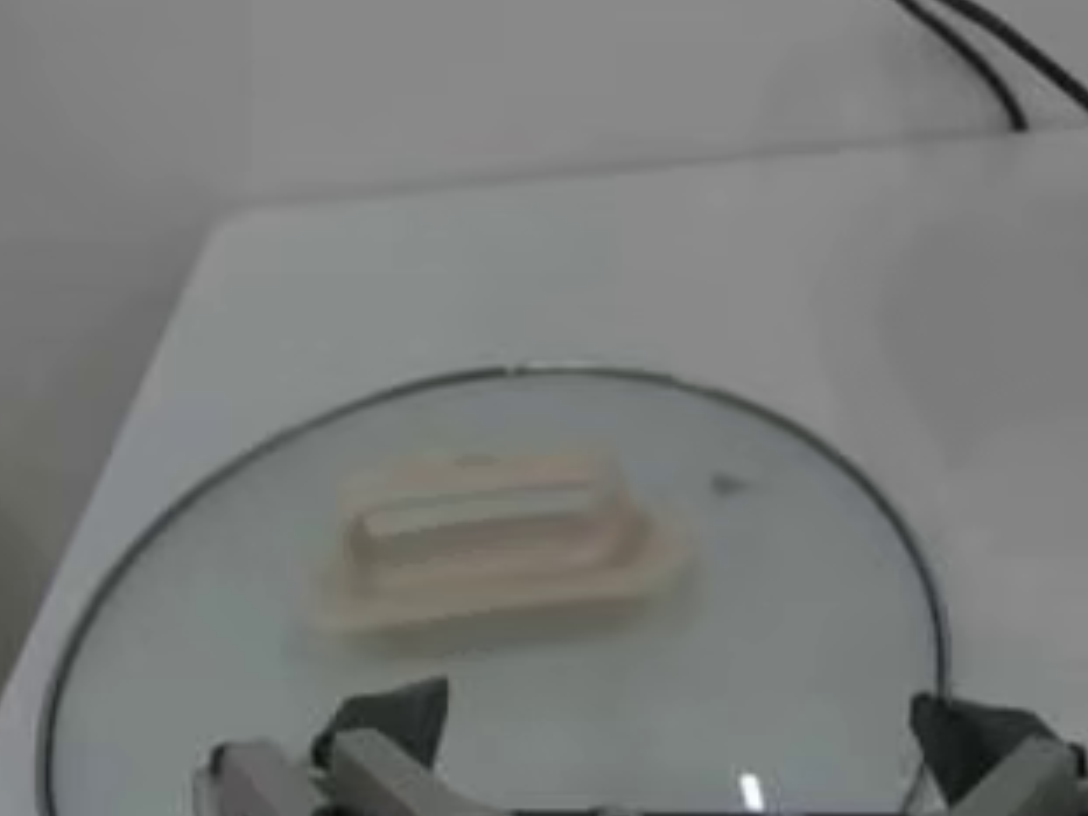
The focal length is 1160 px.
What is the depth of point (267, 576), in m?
0.392
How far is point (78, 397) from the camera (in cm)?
67.3
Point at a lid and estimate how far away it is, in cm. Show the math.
Pixel: (697, 695)
Edge pixels: (43, 792), (895, 517)
Size in pixels = sqrt((895 - 43)^2 + (792 - 517)^2) = 895 px
Physical size ≈ 28.1 cm
Distance = focal length * physical size / size in pixels = 1160 * 28.1 / 895 = 36.4 cm
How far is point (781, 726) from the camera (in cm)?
33.3
